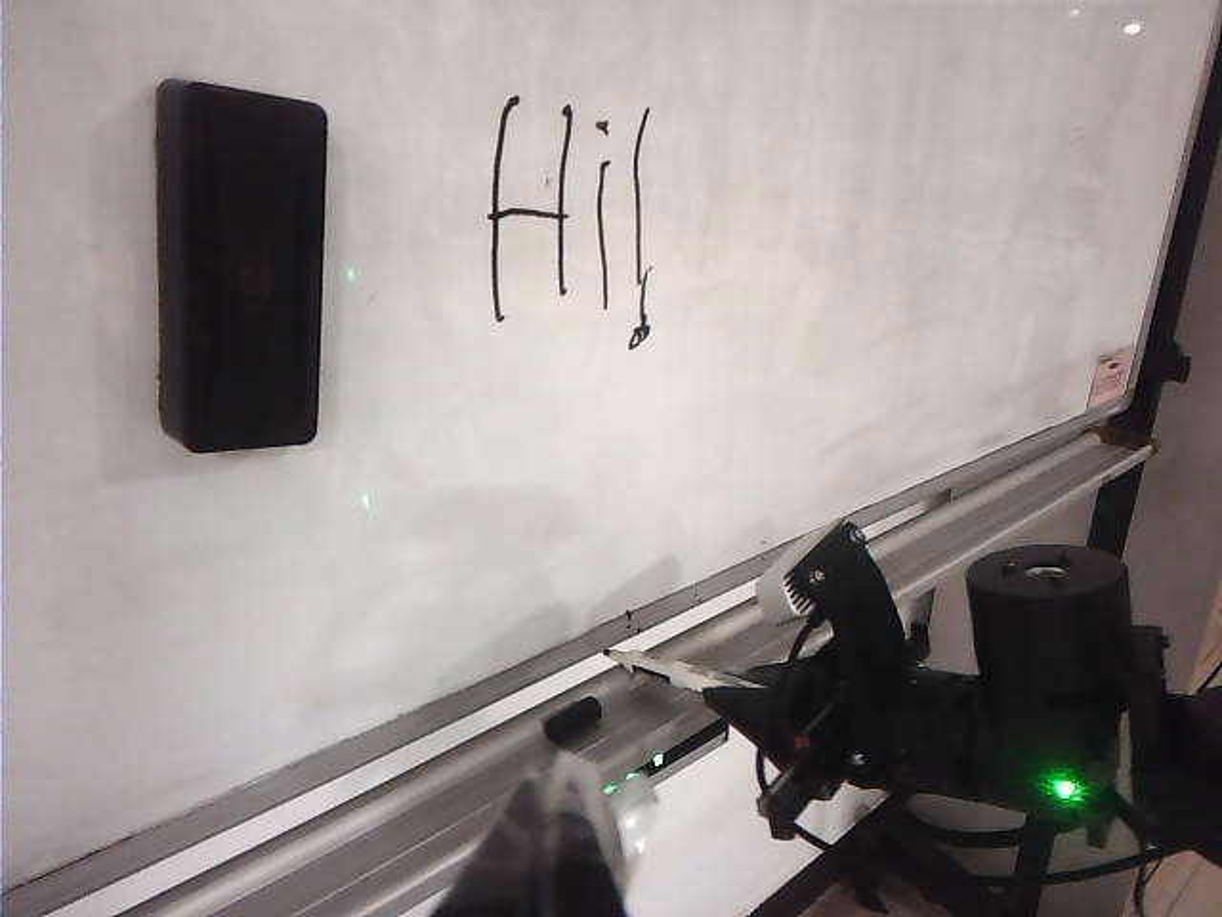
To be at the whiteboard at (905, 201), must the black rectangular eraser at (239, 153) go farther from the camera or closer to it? farther
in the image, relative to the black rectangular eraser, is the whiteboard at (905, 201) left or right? right
